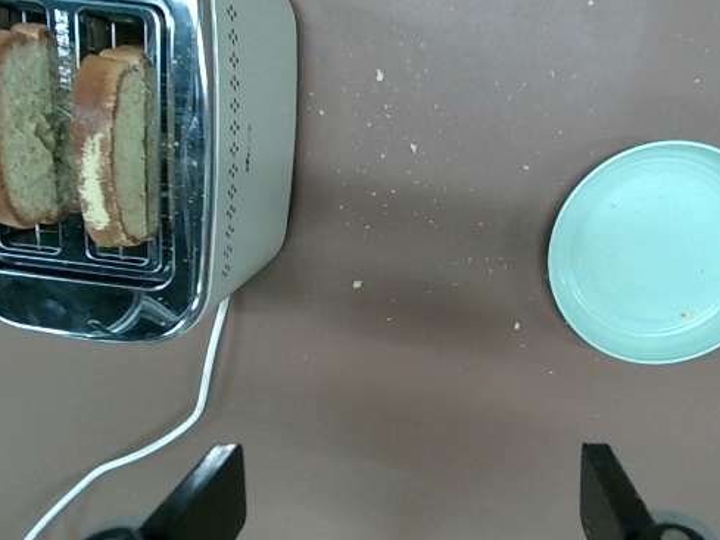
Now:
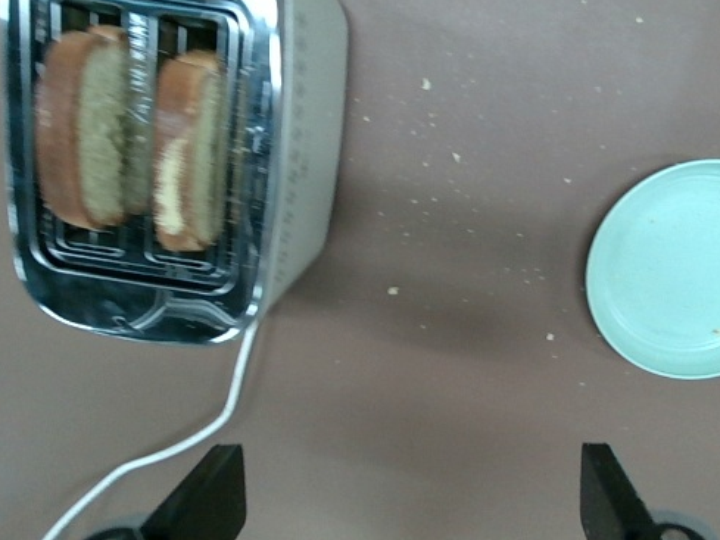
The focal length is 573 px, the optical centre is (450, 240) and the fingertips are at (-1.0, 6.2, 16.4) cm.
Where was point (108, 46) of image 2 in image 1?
[30, 43]
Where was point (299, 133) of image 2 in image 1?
[237, 126]
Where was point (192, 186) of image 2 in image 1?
[116, 181]
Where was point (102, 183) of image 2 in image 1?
[31, 181]
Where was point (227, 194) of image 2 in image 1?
[162, 190]
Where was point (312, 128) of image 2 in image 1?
[260, 122]
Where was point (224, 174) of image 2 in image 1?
[158, 169]
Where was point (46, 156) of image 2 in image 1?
out of view
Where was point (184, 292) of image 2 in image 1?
[125, 288]
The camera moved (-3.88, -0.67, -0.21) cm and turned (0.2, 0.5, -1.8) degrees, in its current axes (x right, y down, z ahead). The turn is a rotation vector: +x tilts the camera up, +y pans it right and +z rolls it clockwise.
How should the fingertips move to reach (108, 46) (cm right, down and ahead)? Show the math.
Same point in image 1: (30, 43)
Lens distortion: small
With the camera's turn undone = (30, 43) rotated by (-0.2, -0.5, 1.8) degrees = (29, 31)
Parallax in x = 29 − 108 = -79 px
Pixels from centre = 29 − 450 = -421 px
Depth = (focal length × move right − pixels from centre × move ahead) ÷ parallax = (573 × (-3.88) − (-421) × (-0.21)) ÷ (-79) = (-2223.24 − 88.41) ÷ (-79) = -2311.65 ÷ (-79) = 29.3 cm
Right of the camera ≈ -17.8 cm
Down from the camera ≈ -10.0 cm
Offset = (right, down, depth) − fingertips = (-17.8, -10.0, 29.3) − (-1.0, 6.2, 16.4) = (-16.8, -16.2, 12.9) cm
Is that point where the fingertips would close? no
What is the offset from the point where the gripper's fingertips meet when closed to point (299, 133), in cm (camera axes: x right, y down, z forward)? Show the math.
Same point in image 1: (237, 126)
Lens distortion: small
With the camera's turn undone = (237, 126) rotated by (-0.2, -0.5, 1.8) degrees = (235, 121)
Parallax in x = 235 − 299 = -64 px
Pixels from centre = 235 − 450 = -215 px
Depth = (focal length × move right − pixels from centre × move ahead) ÷ parallax = (573 × (-3.88) − (-215) × (-0.21)) ÷ (-64) = (-2223.24 − 45.15) ÷ (-64) = -2268.39 ÷ (-64) = 35.4 cm
Right of the camera = (x − centre x) × depth ÷ focal length = (299 − 450) × 35.4 ÷ 573 = -9.3 cm
Down from the camera = (y − centre y) × depth ÷ focal length = (133 − 240) × 35.4 ÷ 573 = -6.6 cm
Offset = (right, down, depth) − fingertips = (-9.3, -6.6, 35.4) − (-1.0, 6.2, 16.4) = (-8.3, -12.8, 19.0) cm
Is that point where the fingertips would close? no
